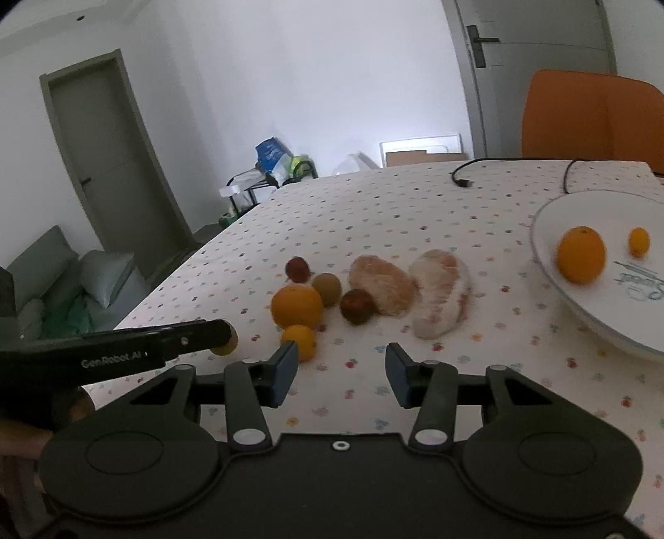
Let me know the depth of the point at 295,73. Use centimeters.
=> 150.8 cm
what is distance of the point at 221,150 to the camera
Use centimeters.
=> 202.6 cm
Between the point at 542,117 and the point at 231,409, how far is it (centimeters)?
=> 66.2 cm
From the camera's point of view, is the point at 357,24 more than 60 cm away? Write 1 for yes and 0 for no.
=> 1
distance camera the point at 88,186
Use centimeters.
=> 169.9 cm
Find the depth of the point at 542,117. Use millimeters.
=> 454 mm
